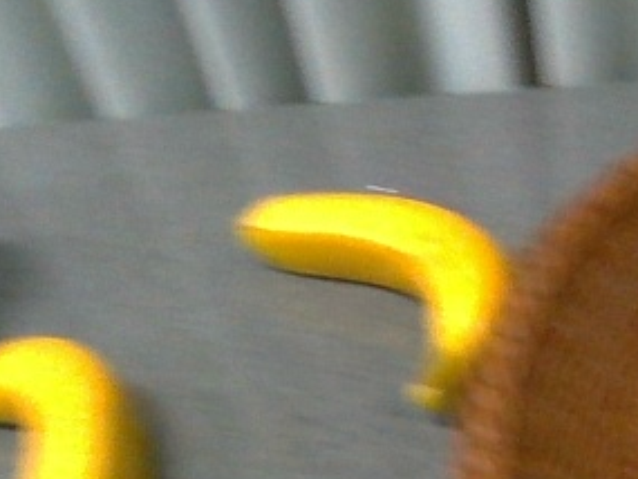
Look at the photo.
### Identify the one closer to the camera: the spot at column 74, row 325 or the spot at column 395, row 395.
the spot at column 395, row 395

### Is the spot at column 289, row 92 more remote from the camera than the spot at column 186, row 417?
yes

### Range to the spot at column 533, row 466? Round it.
0.25 m

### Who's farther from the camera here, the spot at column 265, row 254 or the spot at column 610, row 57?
the spot at column 610, row 57

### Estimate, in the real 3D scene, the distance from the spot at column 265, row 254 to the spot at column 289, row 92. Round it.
0.29 m

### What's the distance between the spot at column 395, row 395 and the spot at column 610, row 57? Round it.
0.35 m

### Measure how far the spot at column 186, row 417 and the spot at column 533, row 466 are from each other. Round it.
0.19 m

